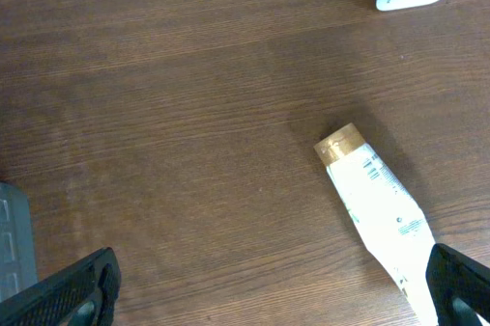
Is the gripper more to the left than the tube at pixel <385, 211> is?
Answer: yep
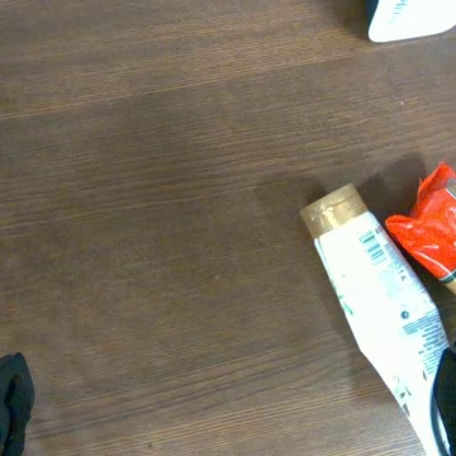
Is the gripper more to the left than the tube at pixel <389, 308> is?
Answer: yep
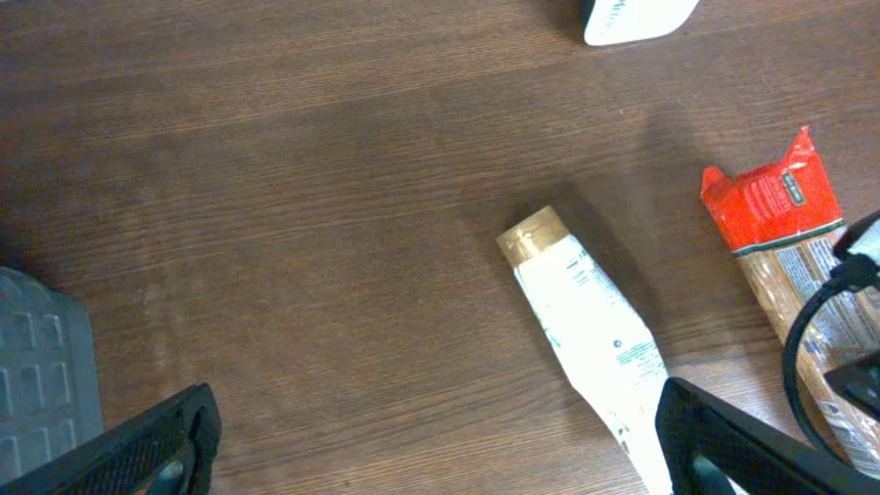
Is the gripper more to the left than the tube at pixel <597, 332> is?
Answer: yep
